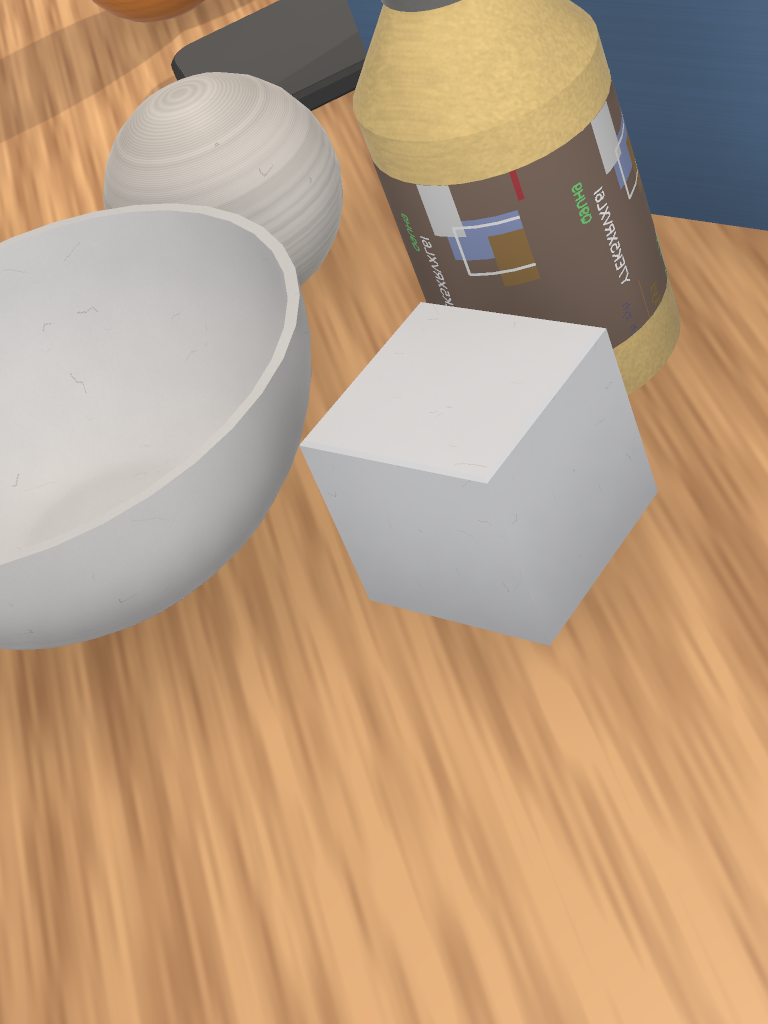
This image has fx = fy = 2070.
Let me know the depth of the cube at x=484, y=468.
Around 425 mm
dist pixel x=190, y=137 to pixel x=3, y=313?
Around 69 mm
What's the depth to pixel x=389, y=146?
Around 470 mm
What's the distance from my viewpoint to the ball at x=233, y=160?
Around 546 mm
